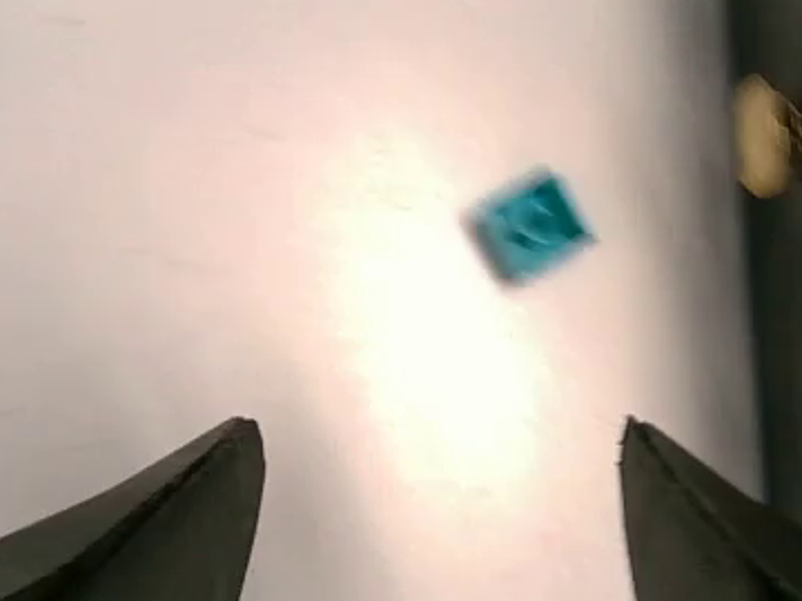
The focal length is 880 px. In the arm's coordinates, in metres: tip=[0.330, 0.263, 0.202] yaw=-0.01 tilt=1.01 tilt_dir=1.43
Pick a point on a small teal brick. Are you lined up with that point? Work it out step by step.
Small teal brick: at (529, 225)
Going straight down, the gripper lands at: (357, 437)
Offset right in the image ≈ 0.061 m
Offset up in the image ≈ 0.081 m
Image right, in the arm's axes = (cos(yaw), sin(yaw)) = (cos(-0.01), sin(-0.01)) = (1.000, -0.010)
Image up, in the arm's axes = (-sin(yaw), cos(yaw)) = (0.010, 1.000)
Move = offset right * image right + offset up * image up = 0.061 * (1.000, -0.010) + 0.081 * (0.010, 1.000) = (0.062, 0.080) m
Target = tip + move = (0.330, 0.263) + (0.062, 0.080) = (0.392, 0.343) m
Length of the move = sqrt(0.062^2 + 0.080^2) = 0.101 m
Lined up (within 0.02 m)? 0.101 >= 0.02, so no
